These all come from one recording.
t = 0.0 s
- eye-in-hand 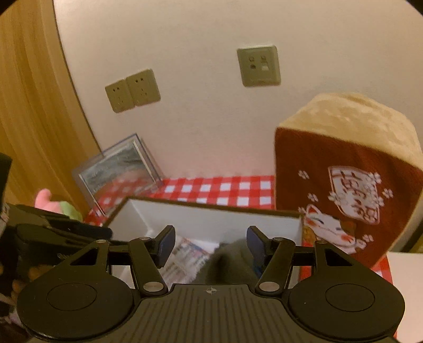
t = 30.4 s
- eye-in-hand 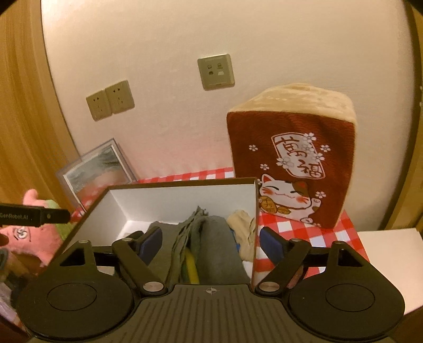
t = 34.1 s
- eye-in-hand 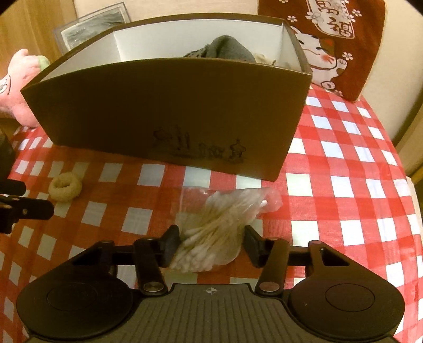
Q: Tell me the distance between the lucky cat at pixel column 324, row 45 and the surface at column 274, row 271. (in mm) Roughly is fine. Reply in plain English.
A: 354 millimeters
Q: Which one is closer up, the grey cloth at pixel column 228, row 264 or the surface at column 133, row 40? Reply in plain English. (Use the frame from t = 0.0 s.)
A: It's the grey cloth at pixel column 228, row 264.
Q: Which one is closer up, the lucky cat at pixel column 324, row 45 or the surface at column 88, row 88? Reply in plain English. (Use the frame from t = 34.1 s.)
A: The surface at column 88, row 88 is in front.
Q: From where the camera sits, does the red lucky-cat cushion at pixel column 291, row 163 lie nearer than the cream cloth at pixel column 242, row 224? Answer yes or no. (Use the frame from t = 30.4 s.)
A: Yes
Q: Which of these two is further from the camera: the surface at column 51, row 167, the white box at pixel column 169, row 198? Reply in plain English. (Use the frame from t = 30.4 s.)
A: My answer is the surface at column 51, row 167.
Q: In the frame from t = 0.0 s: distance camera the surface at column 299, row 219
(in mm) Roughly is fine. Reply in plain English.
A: 265 millimeters from the camera.
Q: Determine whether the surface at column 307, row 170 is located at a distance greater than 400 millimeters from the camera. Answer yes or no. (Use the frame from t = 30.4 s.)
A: No
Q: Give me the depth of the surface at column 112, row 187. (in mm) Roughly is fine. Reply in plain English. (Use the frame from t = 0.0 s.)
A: I'd estimate 500 millimeters.
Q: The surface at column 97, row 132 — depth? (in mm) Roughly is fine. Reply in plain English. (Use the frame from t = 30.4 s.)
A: Maybe 576 millimeters.
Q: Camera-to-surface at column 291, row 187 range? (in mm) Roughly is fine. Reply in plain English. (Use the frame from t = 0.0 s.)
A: Depth: 295 millimeters.
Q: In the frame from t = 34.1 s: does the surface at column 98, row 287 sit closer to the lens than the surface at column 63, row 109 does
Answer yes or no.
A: Yes
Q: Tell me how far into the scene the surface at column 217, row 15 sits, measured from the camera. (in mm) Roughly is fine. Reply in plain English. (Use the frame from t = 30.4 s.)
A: I'd say 363 millimeters.
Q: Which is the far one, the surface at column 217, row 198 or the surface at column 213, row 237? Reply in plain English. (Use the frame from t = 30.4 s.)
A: The surface at column 217, row 198 is the farther one.
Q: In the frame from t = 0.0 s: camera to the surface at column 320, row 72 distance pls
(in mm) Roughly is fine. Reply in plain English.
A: 325 millimeters, roughly.
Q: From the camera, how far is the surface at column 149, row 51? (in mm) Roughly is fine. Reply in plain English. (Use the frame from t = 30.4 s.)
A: About 429 millimeters from the camera.
